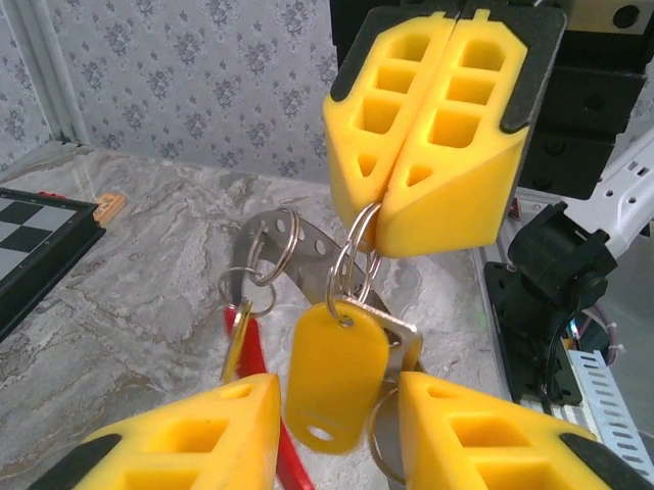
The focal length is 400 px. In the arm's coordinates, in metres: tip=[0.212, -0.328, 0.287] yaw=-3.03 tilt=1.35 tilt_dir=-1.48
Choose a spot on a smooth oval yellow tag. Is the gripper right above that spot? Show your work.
Smooth oval yellow tag: pixel (337, 373)
Where the gripper would land: (337, 396)
Error right in the picture ≈ -0.001 m
Error up in the picture ≈ 0.004 m
Picture right, in the arm's axes = (cos(yaw), sin(yaw)) = (cos(-3.03), sin(-3.03)) = (-0.994, -0.111)
Picture up, in the arm's axes = (-sin(yaw), cos(yaw)) = (0.111, -0.994)
Move = error right · picture right + error up · picture up = -0.001 · (-0.994, -0.111) + 0.004 · (0.111, -0.994) = (0.001, -0.004) m
Goal = tip + move = (0.212, -0.328) + (0.001, -0.004) = (0.213, -0.332) m
Length of the move = √(0.001² + (-0.004)²) = 0.004 m
Lined up (within 0.02 m)? 0.004 < 0.02, so yes
